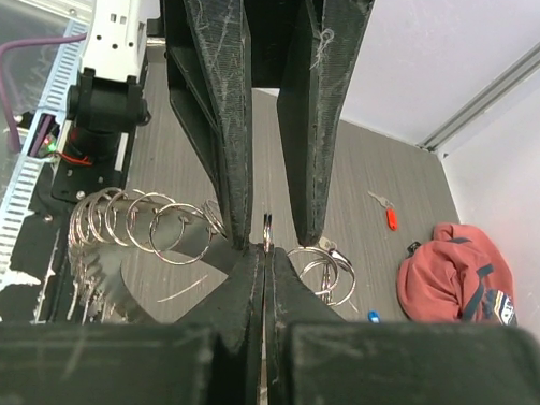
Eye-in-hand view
Let me know whether the point at column 128, row 42 is farther from the camera than 64 cm.
Answer:
No
Report the depth value at the point at column 303, row 43. Use centimetres. No need to be exact. Just the number.
Answer:
14
whether the point at column 531, row 49 is farther from the viewer than the point at column 451, row 124
Answer:
No
Guess how far the point at column 161, row 1 is from the lens. Use centimetres. No need to be exact. Just the number.
Answer:
14
The point at column 484, row 95 is less than 140 cm from camera, true?
Answer:
Yes
Let me know the depth of the point at column 432, row 73. Use centimetres. No need to be exact. Just the number.
Answer:
90
